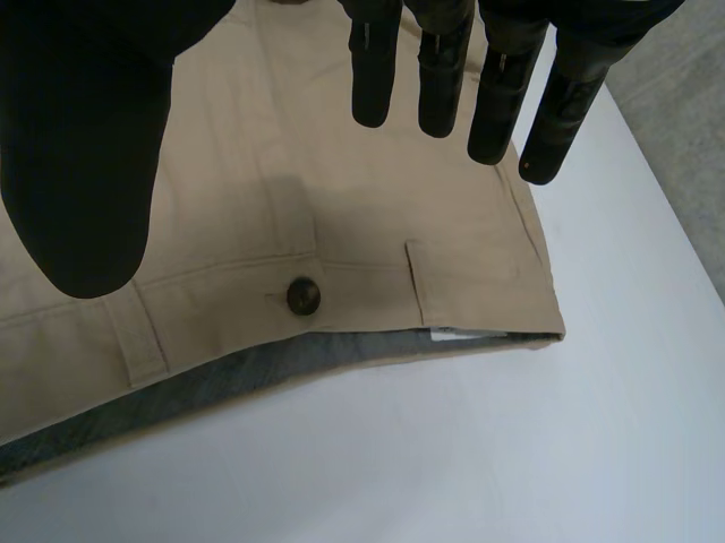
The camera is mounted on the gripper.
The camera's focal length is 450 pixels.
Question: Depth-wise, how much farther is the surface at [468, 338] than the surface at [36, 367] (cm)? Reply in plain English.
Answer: Around 14 cm, I think.

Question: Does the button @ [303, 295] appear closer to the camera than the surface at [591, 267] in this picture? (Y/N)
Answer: Y

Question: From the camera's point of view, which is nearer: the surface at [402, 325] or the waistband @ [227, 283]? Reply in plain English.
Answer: The waistband @ [227, 283] is closest.

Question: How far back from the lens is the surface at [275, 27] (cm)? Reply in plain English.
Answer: I'd say 29 cm.

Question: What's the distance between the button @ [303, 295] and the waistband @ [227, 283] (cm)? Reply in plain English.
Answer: Approximately 4 cm.

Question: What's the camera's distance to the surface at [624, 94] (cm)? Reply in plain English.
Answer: Depth: 68 cm.

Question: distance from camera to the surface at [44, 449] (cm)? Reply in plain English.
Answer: That's 15 cm.

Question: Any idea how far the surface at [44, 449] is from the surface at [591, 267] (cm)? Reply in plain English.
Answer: About 44 cm.

